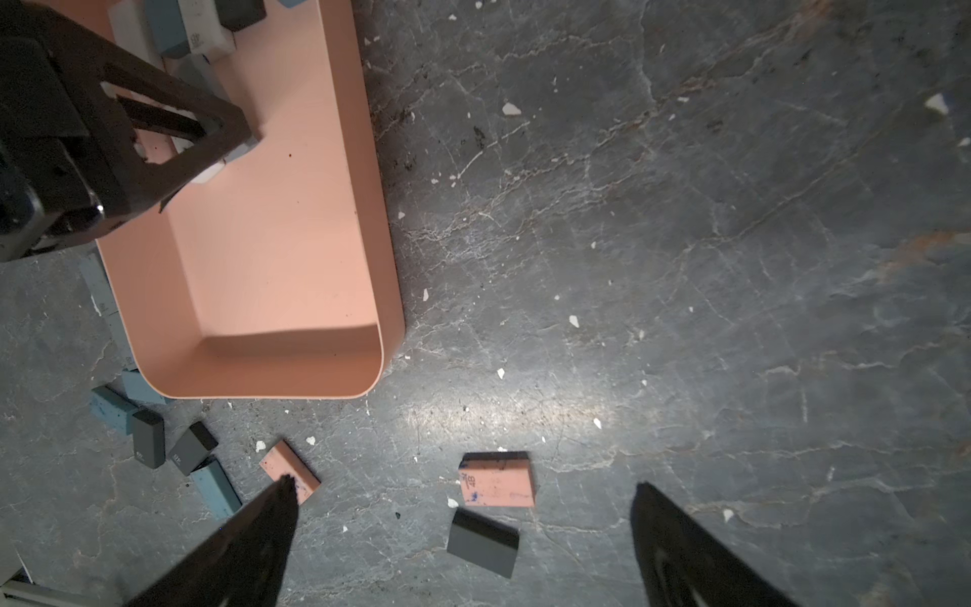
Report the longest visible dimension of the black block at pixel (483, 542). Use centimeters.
approx. 4.5 centimeters
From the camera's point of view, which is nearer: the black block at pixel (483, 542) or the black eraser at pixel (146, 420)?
the black block
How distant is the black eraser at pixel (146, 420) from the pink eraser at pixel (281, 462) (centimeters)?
approx. 14.2 centimeters
